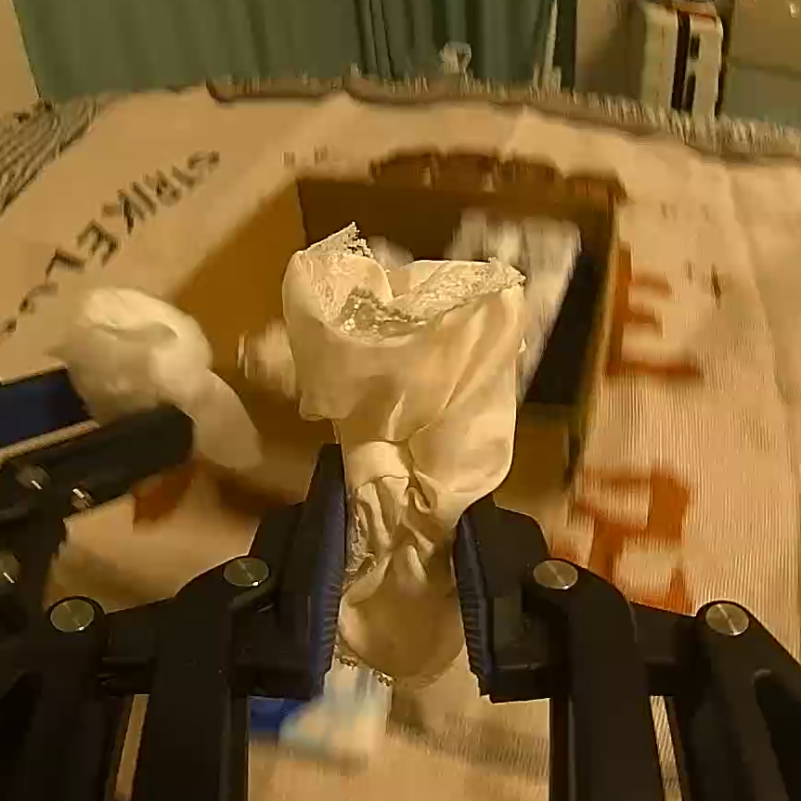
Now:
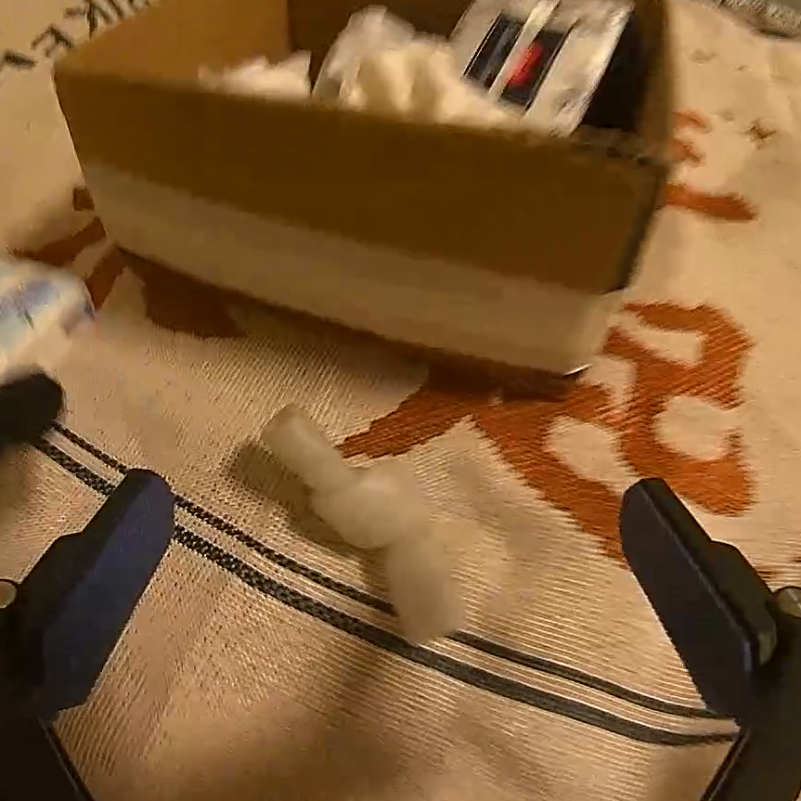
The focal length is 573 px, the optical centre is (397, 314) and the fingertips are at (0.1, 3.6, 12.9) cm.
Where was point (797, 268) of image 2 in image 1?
[741, 416]
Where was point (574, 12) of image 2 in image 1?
[534, 249]
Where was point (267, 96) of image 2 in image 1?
[290, 382]
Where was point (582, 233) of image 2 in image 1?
[534, 463]
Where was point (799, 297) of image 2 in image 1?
[741, 443]
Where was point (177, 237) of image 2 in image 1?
[248, 462]
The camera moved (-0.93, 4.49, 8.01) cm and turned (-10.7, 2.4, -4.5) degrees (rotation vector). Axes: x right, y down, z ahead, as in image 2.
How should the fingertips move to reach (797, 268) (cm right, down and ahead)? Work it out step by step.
In image 1: (741, 416)
Lens distortion: too large to triangulate
Depth ≈ 23.8 cm
Right of the camera ≈ 20.3 cm
Down from the camera ≈ -2.3 cm
Offset = (right, down, depth) - fingertips = (20.3, -2.3, 23.8) - (0.1, 3.6, 12.9) = (20.2, -5.9, 10.9) cm
Between the fingers? no
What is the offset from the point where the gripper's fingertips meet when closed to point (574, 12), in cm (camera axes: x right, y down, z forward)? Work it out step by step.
In image 1: (534, 249)
Lens distortion: too large to triangulate
Depth ≈ 21.8 cm
Right of the camera ≈ 7.8 cm
Down from the camera ≈ -13.3 cm
Offset = (right, down, depth) - fingertips = (7.8, -13.3, 21.8) - (0.1, 3.6, 12.9) = (7.7, -16.9, 8.9) cm
Between the fingers? no
